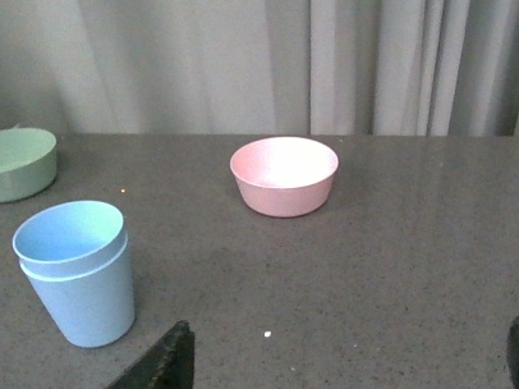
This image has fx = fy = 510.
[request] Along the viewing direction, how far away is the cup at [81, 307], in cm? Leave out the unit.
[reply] 37.6
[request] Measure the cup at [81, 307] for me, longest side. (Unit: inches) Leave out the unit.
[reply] 4.6
